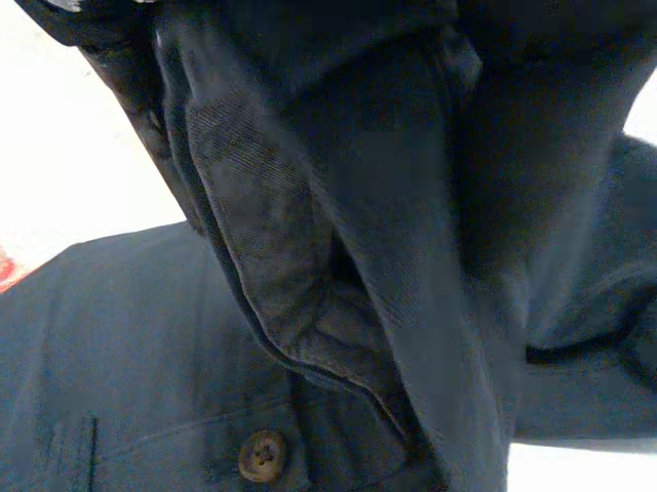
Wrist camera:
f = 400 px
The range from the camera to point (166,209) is 25.8 inches.
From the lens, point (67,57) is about 21.2 inches away.
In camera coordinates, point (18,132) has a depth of 20.8 inches.
